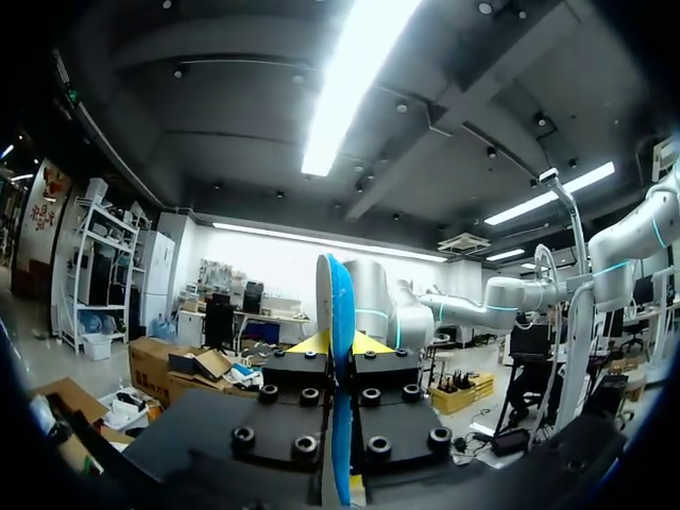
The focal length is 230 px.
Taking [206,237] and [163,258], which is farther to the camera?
[206,237]

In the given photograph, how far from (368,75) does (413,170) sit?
263.7 cm

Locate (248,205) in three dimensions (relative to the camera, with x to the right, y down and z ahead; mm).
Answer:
(-2006, -929, 4444)

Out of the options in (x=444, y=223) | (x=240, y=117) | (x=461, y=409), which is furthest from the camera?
(x=444, y=223)

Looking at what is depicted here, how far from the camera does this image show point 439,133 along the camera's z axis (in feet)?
6.974

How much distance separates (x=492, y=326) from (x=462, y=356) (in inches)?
188.46

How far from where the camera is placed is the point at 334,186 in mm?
4184

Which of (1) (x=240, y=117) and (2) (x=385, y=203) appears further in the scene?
(2) (x=385, y=203)

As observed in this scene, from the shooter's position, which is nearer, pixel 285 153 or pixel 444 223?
pixel 285 153

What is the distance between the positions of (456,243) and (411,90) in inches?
156.48

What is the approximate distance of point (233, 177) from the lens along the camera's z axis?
392.9cm

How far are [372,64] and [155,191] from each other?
4241 mm

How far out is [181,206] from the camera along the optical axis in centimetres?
396.4

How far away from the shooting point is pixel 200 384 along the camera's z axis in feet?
3.286

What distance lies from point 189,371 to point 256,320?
329.8cm

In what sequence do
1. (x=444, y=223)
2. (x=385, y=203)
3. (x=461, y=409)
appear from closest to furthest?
1. (x=461, y=409)
2. (x=385, y=203)
3. (x=444, y=223)

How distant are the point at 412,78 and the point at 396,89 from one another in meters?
0.569

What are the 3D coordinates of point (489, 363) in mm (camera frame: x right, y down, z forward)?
(2872, 2244, 3258)

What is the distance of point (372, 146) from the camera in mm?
3022

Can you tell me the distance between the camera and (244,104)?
2.255 meters

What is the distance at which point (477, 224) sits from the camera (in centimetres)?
461.6

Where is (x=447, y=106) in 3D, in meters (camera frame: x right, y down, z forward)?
(1.036, -1.396, 1.698)

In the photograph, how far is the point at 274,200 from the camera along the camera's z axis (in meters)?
4.631
